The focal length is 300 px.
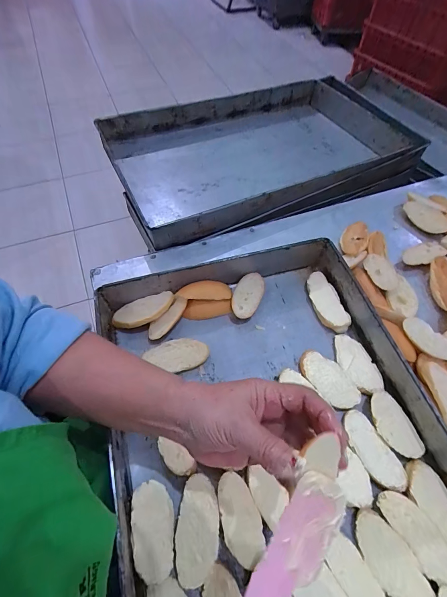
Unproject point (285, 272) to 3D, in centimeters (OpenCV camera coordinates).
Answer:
(10.6, -4.3, 51.5)

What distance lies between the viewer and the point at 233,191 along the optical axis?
0.671 m

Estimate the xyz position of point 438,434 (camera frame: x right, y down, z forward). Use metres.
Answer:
(0.245, 0.155, 0.345)

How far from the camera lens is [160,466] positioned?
0.361 m

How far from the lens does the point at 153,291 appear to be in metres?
0.459

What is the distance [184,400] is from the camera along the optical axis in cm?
25.2

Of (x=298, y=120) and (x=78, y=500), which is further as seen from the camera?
(x=298, y=120)

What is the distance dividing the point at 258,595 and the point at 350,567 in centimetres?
17.6

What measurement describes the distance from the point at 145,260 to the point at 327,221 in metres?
0.354

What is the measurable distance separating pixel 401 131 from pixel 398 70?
145.5 centimetres

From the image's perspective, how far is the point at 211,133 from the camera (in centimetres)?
78.7

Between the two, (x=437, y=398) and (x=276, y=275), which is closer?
(x=437, y=398)

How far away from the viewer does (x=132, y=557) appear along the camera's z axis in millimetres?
292

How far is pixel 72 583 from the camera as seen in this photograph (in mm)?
199

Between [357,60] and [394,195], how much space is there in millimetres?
1903

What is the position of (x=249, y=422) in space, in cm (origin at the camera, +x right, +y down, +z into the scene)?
(1.9, 8.9, 21.7)

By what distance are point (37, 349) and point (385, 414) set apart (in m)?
0.398

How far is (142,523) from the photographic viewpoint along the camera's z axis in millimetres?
311

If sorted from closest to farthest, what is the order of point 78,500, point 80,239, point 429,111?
point 78,500, point 429,111, point 80,239

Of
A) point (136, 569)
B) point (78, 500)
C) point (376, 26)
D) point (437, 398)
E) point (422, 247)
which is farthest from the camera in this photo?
point (376, 26)

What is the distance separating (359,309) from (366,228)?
0.211 meters

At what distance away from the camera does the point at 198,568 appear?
0.978 ft

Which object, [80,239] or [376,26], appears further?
[376,26]
